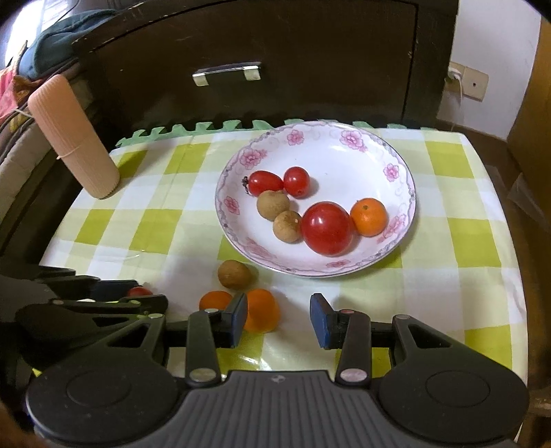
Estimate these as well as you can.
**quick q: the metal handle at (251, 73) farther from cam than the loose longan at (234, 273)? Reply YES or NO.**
YES.

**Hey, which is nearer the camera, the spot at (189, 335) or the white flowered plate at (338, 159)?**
The spot at (189, 335).

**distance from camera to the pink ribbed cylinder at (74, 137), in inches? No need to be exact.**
9 inches.

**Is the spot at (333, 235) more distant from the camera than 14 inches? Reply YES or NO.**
NO.

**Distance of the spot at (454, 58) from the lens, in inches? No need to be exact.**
17 inches.

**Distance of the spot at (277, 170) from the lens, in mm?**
272 millimetres.

